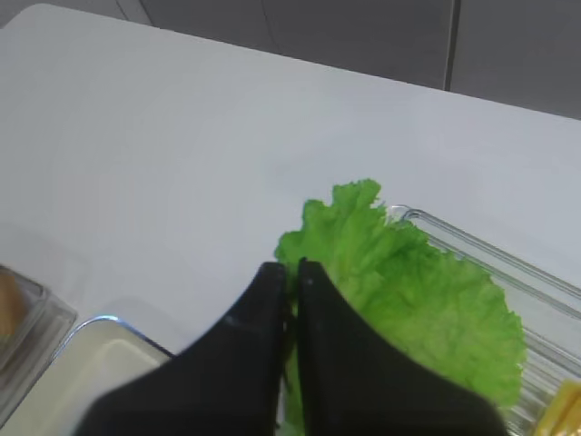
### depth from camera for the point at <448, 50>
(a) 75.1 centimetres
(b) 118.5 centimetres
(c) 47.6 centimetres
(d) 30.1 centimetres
(a)

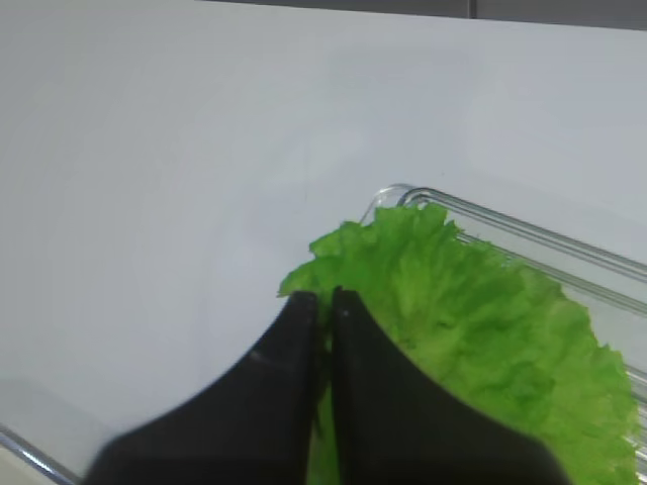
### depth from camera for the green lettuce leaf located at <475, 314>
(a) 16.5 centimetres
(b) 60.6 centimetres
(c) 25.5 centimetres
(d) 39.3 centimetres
(a)

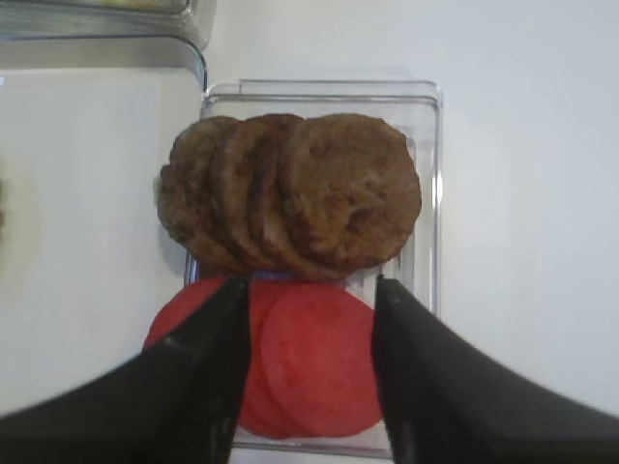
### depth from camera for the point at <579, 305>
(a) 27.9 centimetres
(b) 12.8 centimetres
(a)

